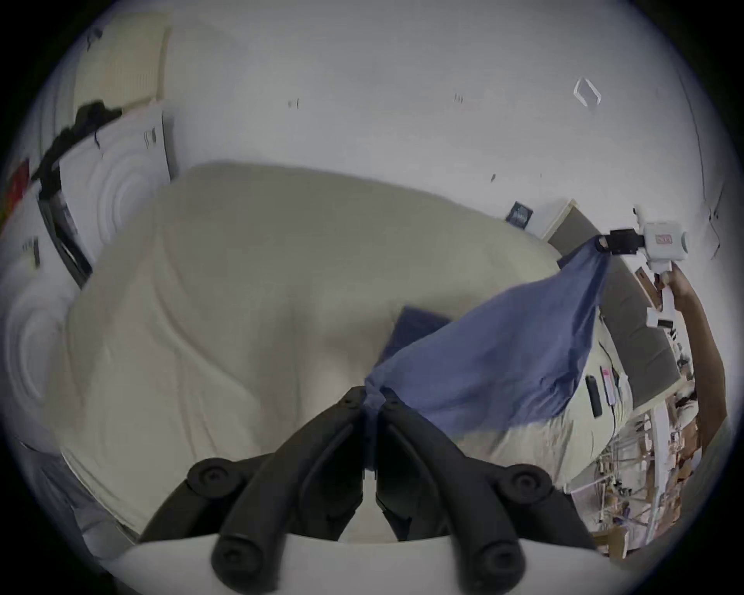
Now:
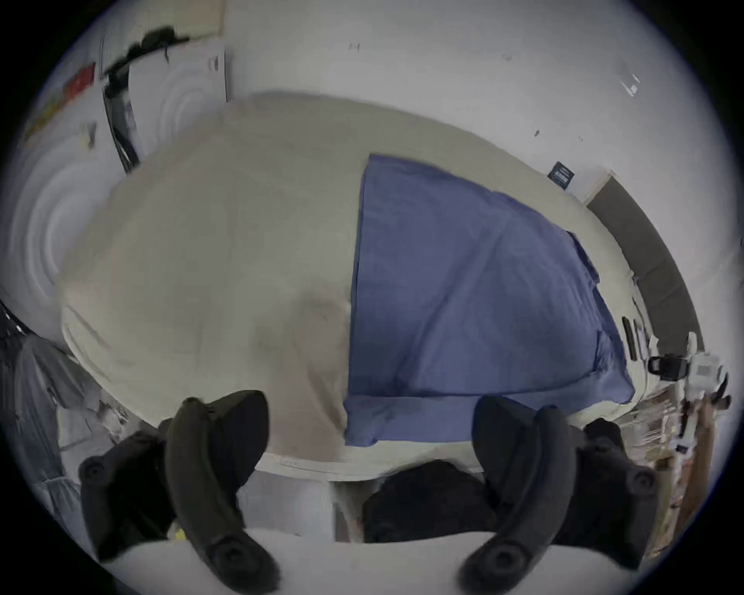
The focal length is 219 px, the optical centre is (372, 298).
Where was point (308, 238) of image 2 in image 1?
[248, 437]
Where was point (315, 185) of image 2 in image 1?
[244, 361]
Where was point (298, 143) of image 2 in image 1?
[224, 278]
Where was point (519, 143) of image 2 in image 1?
[475, 192]
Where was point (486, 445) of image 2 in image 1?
on the gripper
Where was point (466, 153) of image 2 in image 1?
[415, 238]
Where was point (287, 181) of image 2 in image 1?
[216, 356]
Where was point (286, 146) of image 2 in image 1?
[211, 285]
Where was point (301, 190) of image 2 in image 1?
[231, 370]
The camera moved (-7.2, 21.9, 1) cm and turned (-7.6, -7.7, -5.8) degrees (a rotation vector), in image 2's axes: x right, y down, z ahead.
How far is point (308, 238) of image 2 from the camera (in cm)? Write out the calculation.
In image 1: (248, 437)
Lens distortion: too large to triangulate
Estimated depth: about 26.5 cm
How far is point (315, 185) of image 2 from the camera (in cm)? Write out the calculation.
In image 1: (244, 361)
Lens distortion: too large to triangulate
Estimated depth: about 31.5 cm
